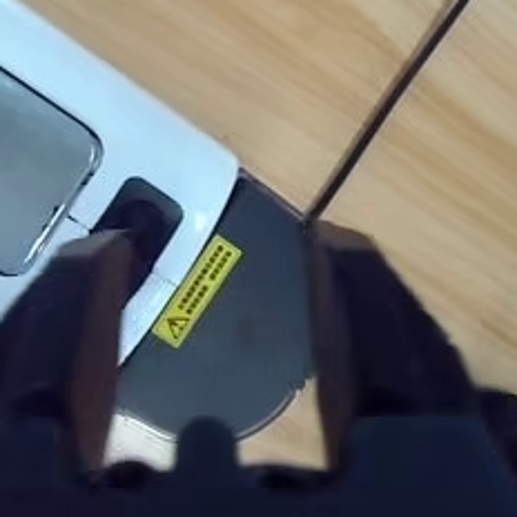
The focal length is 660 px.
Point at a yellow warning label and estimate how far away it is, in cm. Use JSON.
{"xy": [174, 333], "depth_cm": 25.1}
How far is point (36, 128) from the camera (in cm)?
18.8
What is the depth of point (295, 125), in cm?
42.6
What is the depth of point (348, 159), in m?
0.433
